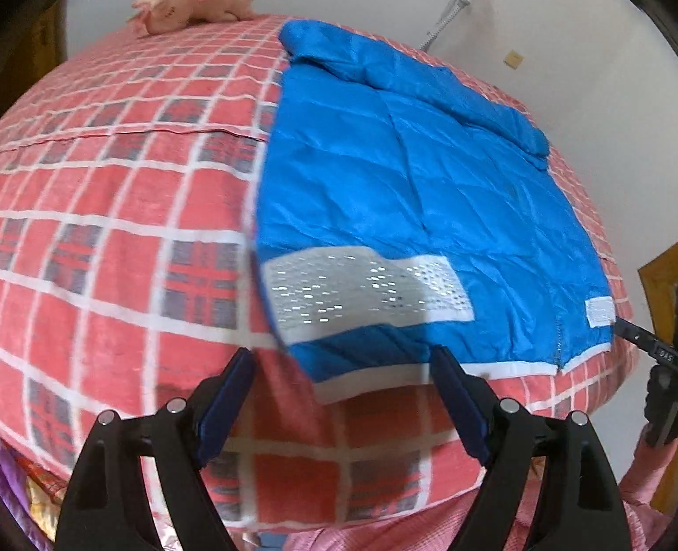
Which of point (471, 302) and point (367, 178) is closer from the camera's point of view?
point (471, 302)

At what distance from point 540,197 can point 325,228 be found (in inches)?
11.14

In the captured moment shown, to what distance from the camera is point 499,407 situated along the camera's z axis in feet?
0.22

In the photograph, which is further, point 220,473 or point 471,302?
point 471,302

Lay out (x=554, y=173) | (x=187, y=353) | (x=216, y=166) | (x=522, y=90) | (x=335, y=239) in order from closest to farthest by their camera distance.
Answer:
(x=187, y=353), (x=335, y=239), (x=216, y=166), (x=554, y=173), (x=522, y=90)

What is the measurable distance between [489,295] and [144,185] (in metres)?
0.23

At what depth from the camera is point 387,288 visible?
12.0 centimetres

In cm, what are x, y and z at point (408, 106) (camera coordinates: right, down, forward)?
(7.4, -18.3, 24.6)

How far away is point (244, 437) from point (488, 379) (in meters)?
0.13

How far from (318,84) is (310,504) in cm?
31.5

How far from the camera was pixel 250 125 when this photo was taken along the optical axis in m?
0.18

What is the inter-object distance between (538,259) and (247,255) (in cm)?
23.9

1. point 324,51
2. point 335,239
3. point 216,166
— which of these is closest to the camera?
point 335,239

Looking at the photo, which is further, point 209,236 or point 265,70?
point 265,70

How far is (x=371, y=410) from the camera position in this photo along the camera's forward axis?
0.12 m

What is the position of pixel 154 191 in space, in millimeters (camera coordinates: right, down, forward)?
(-117, -54, 137)

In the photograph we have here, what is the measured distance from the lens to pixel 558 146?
3.496ft

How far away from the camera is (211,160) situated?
158 millimetres

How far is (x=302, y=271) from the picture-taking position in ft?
0.36

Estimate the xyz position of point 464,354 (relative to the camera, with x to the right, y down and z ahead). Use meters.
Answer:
(0.062, 0.039, 0.121)

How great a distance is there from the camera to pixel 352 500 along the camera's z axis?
98mm

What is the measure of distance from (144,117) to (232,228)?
0.533 ft

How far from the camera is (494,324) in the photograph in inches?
5.22
